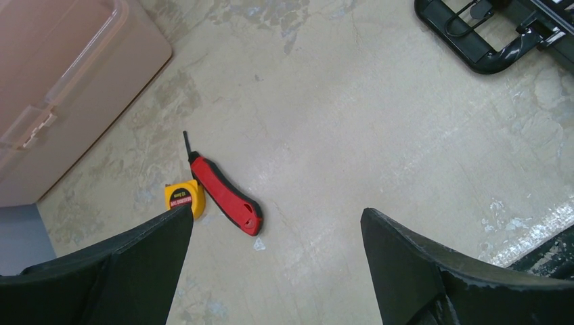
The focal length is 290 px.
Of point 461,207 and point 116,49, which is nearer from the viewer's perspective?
point 461,207

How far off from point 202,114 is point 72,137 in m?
0.217

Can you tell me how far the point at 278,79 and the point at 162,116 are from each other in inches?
8.11

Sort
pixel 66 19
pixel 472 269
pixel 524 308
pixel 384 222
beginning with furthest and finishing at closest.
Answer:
pixel 66 19
pixel 384 222
pixel 472 269
pixel 524 308

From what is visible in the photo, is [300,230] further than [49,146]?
No

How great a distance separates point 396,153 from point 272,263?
0.691 ft

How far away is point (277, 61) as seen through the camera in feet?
1.366

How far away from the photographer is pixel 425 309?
0.079 metres

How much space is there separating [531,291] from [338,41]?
0.391 meters

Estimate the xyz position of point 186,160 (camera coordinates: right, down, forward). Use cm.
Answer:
(-16.0, -0.6, 44.7)

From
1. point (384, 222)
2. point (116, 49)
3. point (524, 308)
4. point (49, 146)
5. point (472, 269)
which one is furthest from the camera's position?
point (49, 146)

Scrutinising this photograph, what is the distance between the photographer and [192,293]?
417mm

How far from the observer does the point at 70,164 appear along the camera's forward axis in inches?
20.10

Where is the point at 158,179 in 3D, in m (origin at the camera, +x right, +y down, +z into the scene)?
(-0.209, 0.024, 0.461)

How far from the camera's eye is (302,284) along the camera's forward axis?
0.367 m

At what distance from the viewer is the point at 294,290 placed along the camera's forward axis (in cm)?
37.0

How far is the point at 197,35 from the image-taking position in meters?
0.470

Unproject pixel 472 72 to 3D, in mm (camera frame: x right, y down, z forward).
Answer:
(209, -105, 332)

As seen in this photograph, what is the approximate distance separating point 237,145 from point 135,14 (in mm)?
221

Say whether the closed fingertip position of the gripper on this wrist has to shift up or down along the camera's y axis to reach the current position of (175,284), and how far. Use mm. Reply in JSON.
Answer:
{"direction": "down", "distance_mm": 28}

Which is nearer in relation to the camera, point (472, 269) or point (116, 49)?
point (472, 269)

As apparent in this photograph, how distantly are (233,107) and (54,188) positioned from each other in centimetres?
39.4

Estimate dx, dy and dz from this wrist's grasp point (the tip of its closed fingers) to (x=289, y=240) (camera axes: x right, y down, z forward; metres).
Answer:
(0.006, 0.074, 0.231)

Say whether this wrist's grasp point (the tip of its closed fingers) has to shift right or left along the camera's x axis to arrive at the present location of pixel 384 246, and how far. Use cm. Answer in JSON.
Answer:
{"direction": "right", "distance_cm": 4.3}

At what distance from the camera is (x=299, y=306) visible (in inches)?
14.37

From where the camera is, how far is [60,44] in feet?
1.156

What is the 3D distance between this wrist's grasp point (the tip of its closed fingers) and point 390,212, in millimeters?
234
